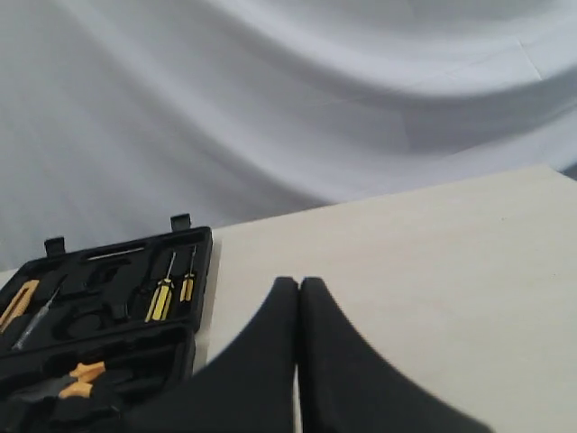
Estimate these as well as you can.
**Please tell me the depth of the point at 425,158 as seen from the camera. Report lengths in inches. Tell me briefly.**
From the viewpoint of this photo, the point at 425,158 is 32.3 inches away.

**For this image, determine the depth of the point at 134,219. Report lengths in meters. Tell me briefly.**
The point at 134,219 is at a depth of 0.906 meters.

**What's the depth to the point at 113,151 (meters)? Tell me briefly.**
The point at 113,151 has a depth from the camera of 0.851 meters.

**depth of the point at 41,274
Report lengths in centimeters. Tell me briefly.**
The point at 41,274 appears at a camera distance of 61.3 centimeters.

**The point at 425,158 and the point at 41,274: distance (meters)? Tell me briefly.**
The Euclidean distance from the point at 425,158 to the point at 41,274 measures 0.650 meters.

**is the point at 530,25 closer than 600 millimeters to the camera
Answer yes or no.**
No.

